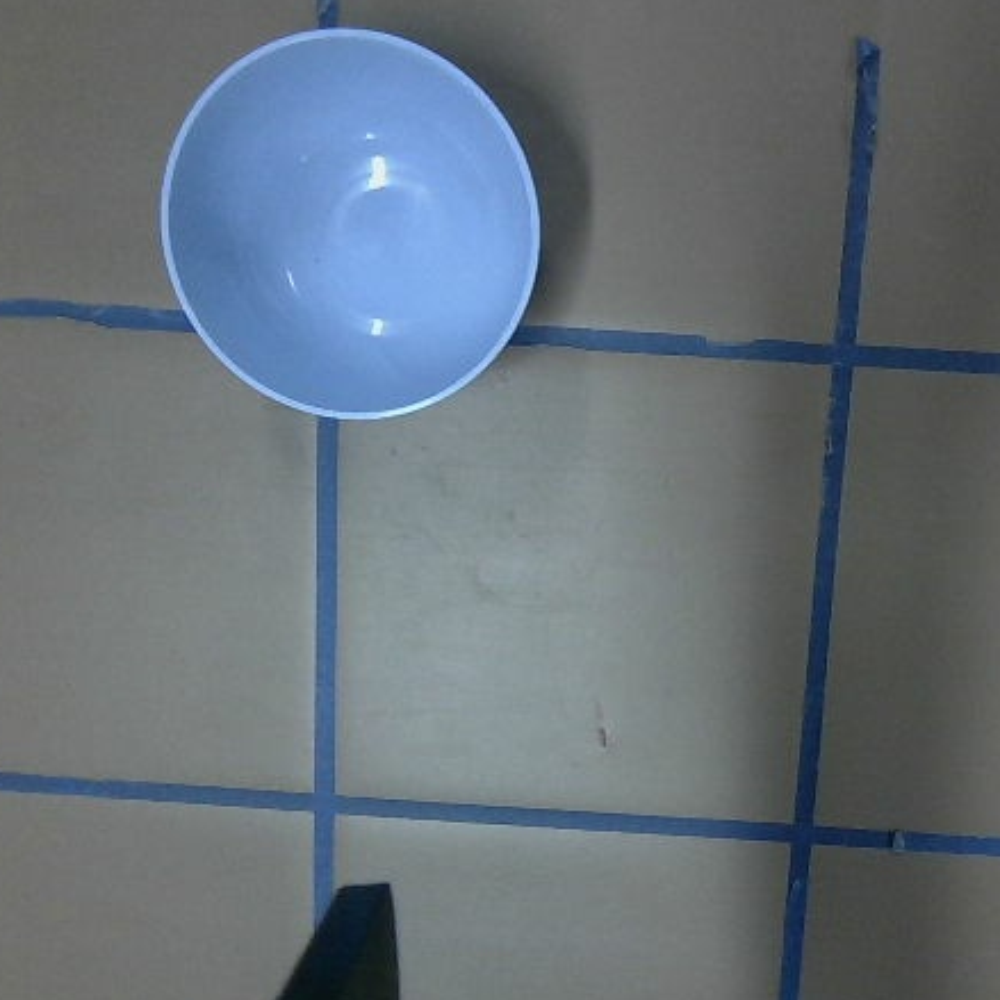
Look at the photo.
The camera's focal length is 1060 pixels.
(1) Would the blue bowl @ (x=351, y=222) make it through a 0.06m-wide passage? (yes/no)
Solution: No
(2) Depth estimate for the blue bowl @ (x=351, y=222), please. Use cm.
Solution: It's about 47.4cm away.
